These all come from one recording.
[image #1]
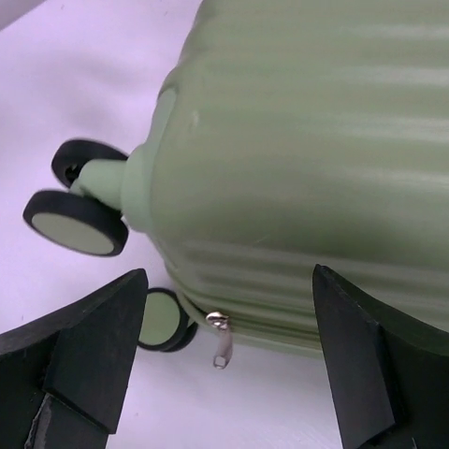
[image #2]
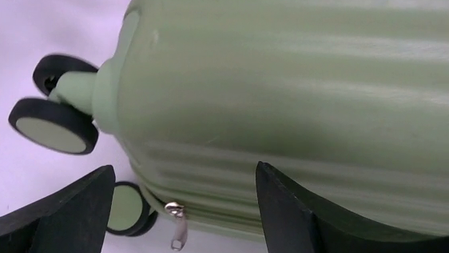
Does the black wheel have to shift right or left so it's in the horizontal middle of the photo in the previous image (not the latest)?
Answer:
right
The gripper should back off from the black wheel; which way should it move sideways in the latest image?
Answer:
right
